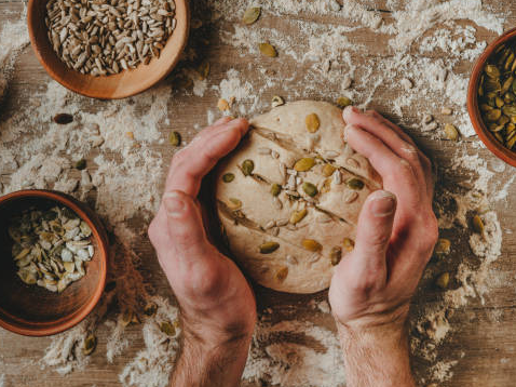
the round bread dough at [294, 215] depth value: 38.3cm.
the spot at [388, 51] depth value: 43.0cm.
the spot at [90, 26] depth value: 40.8cm.
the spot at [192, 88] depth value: 43.5cm.
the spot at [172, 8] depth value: 40.3cm.
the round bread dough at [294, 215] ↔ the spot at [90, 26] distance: 24.3cm.
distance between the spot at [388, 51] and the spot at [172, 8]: 19.5cm.
